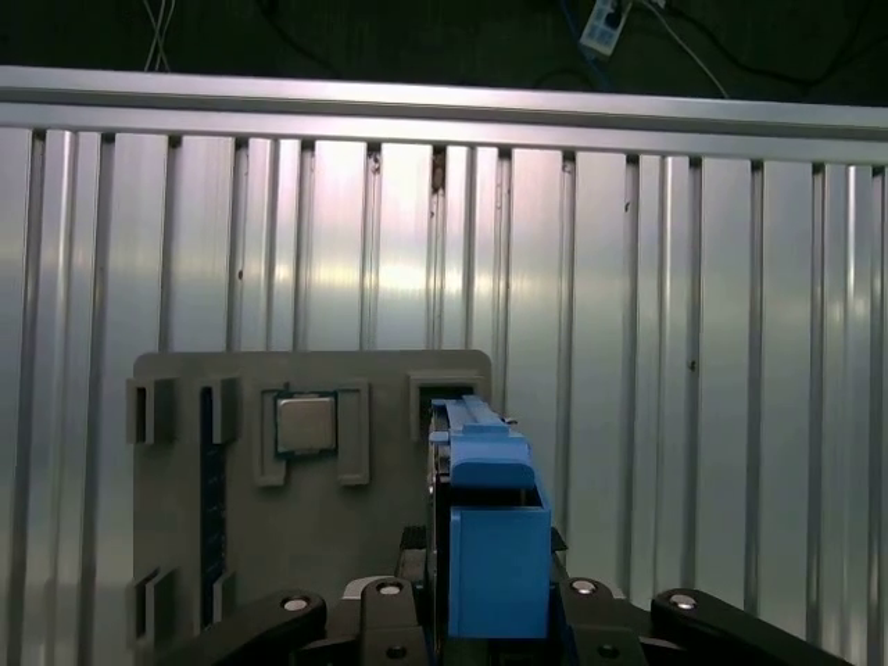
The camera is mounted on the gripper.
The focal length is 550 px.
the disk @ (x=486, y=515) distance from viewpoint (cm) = 11
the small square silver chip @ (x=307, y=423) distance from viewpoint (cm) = 31
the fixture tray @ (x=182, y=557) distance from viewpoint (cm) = 31
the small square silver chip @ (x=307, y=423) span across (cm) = 3
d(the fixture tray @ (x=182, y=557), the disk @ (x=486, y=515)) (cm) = 27
